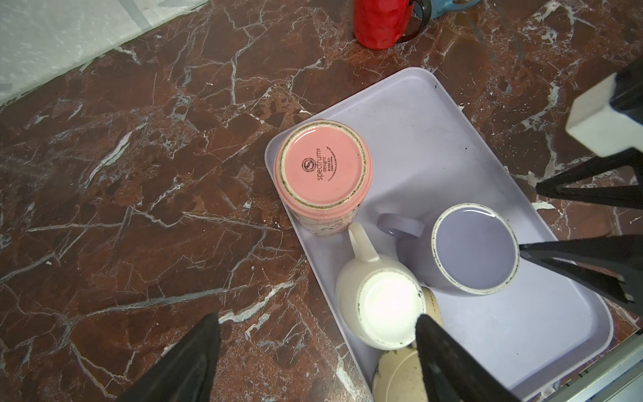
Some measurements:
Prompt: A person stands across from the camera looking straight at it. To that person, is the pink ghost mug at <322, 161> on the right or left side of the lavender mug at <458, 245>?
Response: right

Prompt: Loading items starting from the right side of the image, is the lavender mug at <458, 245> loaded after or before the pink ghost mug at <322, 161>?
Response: before

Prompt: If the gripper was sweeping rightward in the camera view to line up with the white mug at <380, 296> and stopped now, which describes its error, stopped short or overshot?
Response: stopped short

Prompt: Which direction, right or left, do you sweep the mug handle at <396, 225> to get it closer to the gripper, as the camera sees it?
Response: left

